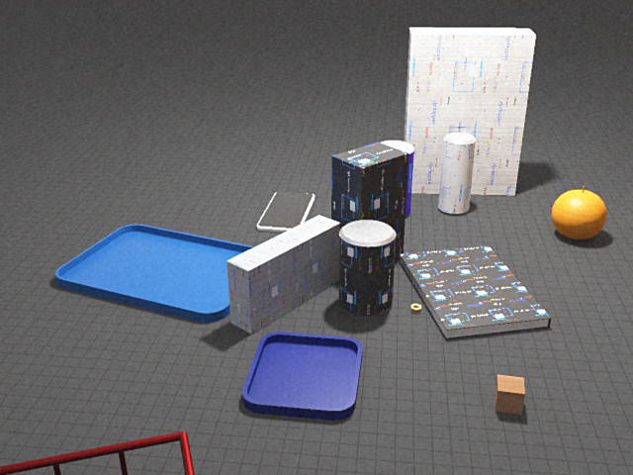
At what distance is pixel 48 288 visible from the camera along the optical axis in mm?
1024

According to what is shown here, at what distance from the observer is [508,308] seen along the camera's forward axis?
37.15 inches

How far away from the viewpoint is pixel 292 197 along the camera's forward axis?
1288 mm

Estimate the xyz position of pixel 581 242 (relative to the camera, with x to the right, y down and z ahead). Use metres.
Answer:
(0.421, 0.009, 1.142)

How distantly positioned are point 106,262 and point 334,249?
0.35 m

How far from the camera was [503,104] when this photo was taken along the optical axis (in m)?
1.24

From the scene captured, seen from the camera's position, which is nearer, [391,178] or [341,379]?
[341,379]

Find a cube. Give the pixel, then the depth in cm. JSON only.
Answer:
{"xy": [509, 394], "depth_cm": 77.2}

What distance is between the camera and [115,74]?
2120mm

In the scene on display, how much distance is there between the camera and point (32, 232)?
1.19 m

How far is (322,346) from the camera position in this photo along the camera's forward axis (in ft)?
2.92

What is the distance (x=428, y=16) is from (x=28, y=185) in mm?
2056

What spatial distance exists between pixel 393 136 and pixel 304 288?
28.57 inches

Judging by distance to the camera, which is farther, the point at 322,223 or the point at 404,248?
the point at 404,248

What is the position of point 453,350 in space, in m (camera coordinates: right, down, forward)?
(0.169, 0.140, 0.886)

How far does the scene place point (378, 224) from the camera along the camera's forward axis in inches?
37.57

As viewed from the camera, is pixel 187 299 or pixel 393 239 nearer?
pixel 393 239

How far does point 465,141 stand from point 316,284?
37.6 centimetres
